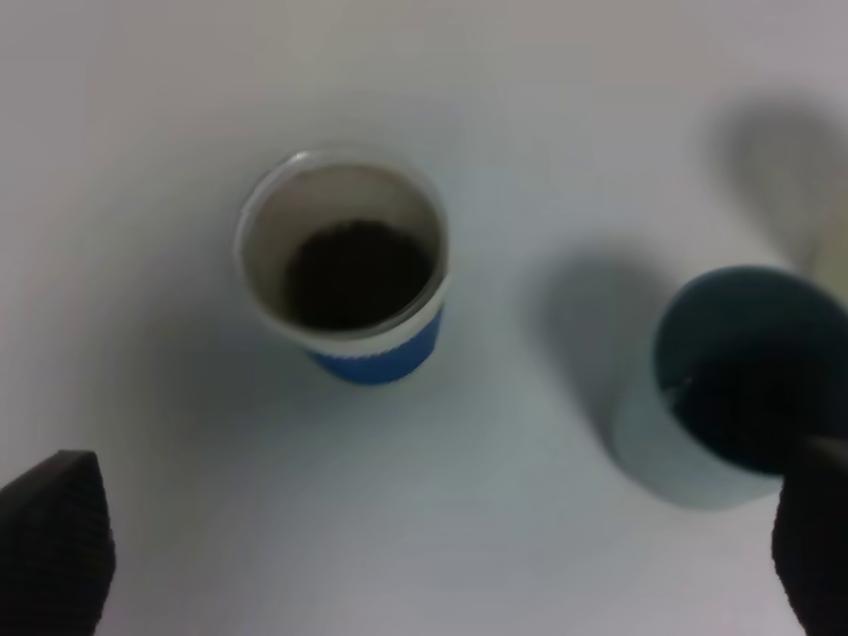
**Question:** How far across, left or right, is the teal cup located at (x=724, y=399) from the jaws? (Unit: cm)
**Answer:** 12.2 centimetres to the right.

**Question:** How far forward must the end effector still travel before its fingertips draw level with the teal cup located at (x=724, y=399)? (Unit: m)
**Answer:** 0.196 metres.

